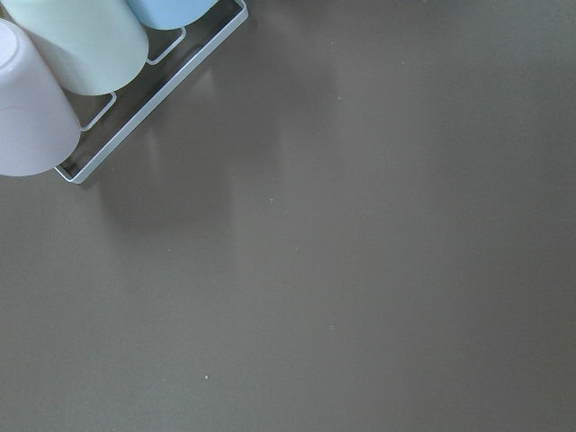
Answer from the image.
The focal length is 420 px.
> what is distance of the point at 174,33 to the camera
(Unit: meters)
0.384 m
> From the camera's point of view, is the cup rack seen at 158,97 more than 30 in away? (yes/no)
No
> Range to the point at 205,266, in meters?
0.374 m
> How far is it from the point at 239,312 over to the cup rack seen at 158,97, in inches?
8.2 in
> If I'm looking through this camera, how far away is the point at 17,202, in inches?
15.3 in
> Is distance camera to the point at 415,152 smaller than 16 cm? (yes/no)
No
